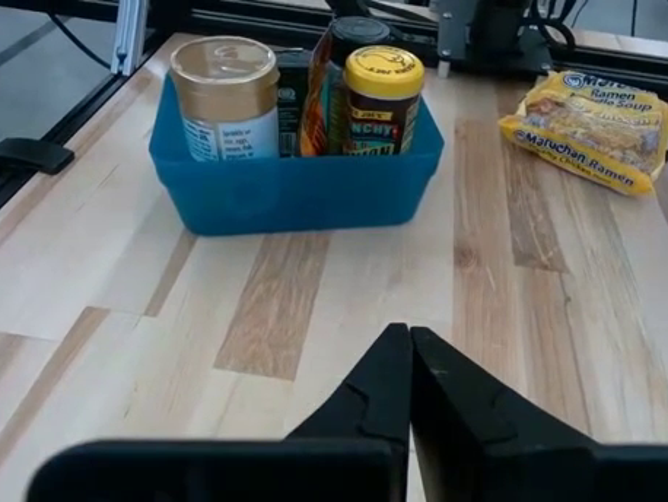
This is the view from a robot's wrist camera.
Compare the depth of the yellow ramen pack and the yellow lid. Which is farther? yellow ramen pack
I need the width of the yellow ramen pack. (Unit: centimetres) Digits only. 12.9
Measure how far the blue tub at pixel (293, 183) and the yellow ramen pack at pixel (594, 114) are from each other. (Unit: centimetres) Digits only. 27.4
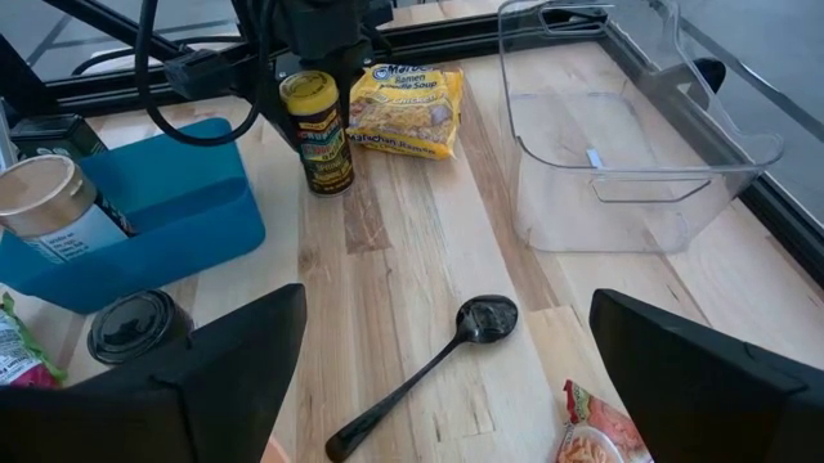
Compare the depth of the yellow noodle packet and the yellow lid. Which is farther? yellow noodle packet
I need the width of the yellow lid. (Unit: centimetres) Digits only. 4.4
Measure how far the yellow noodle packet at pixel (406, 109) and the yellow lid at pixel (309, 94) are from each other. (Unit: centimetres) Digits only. 11.9
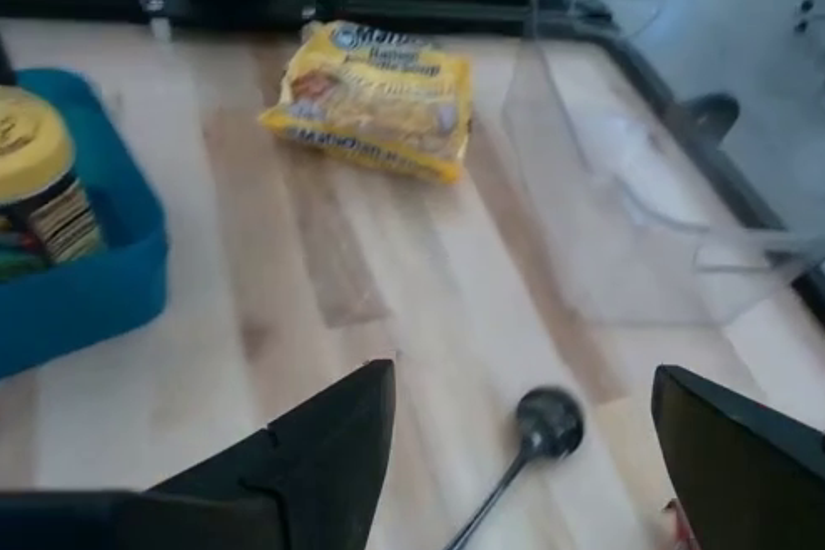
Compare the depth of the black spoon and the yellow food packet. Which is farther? yellow food packet
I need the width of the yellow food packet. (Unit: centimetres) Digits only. 13.0
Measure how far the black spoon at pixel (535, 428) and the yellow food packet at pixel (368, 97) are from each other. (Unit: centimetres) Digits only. 23.7
